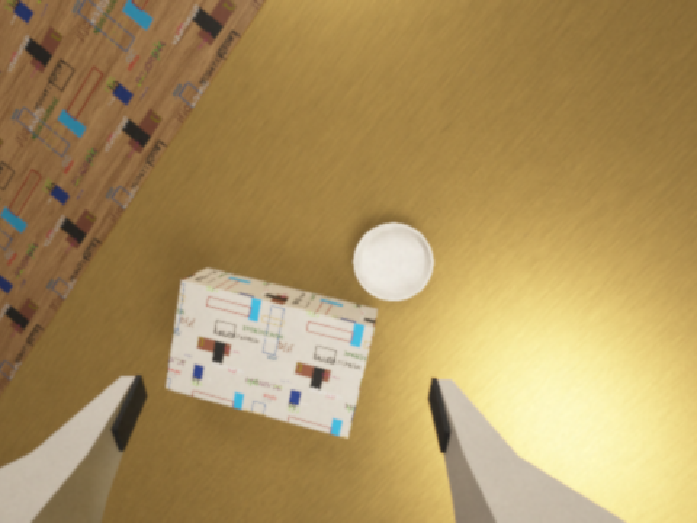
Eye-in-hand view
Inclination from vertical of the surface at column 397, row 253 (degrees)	90 deg
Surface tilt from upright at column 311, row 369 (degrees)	90 deg
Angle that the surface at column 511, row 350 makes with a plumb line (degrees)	90 deg
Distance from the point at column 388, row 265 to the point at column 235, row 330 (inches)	5.1 in
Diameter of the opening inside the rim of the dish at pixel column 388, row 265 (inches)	2.3 in
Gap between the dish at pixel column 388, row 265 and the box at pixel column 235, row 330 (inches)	0.4 in
